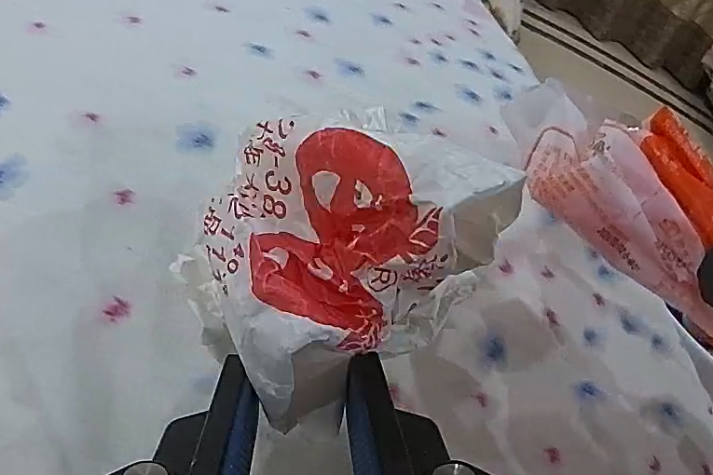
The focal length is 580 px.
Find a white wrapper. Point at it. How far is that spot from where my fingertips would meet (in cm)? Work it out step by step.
Where the fingertips would meet: at (294, 375), depth ≈ 13.1 cm
White wrapper: at (347, 233), depth ≈ 10.0 cm
Ahead = object depth - fingertip depth = 10.0 - 13.1 = -3.1 cm
Right of the fingertips ≈ 0.9 cm
Down from the fingertips ≈ -3.3 cm
Total distance = √(ahead² + right² + down²) = √((-3.1)² + 0.9² + (-3.3)²) = 4.6 cm
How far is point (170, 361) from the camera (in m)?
0.147
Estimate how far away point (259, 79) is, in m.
0.239
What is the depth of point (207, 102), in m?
0.221
